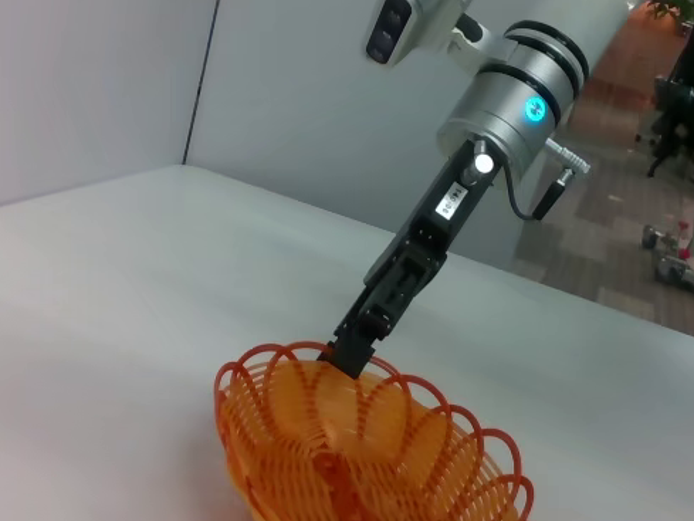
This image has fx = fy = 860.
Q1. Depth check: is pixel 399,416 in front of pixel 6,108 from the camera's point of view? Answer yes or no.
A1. Yes

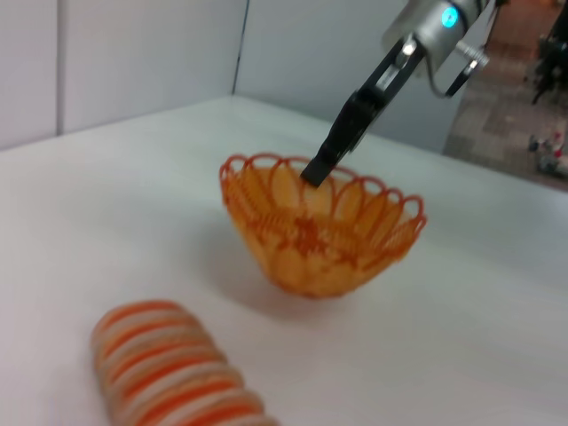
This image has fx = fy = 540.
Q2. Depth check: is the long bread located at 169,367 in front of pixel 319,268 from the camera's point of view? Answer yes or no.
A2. Yes

